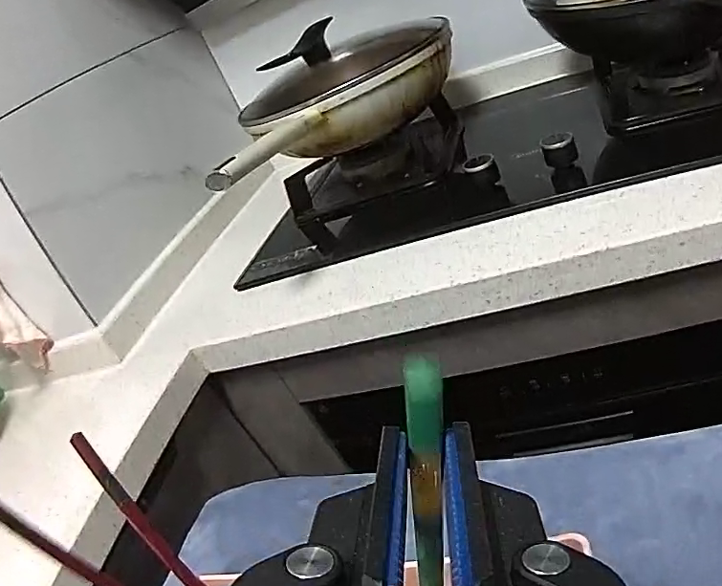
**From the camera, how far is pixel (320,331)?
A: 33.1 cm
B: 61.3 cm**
B

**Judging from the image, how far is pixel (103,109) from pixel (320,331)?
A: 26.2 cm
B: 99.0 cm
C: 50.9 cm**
C

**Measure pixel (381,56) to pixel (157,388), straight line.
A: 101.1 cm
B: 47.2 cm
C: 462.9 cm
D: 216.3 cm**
B

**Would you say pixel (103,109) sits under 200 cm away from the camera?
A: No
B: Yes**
B

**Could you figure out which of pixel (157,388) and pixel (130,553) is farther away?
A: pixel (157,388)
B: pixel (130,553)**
A

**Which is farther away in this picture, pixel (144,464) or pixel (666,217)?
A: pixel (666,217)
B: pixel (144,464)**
B

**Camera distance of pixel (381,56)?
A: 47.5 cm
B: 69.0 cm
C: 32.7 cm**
B

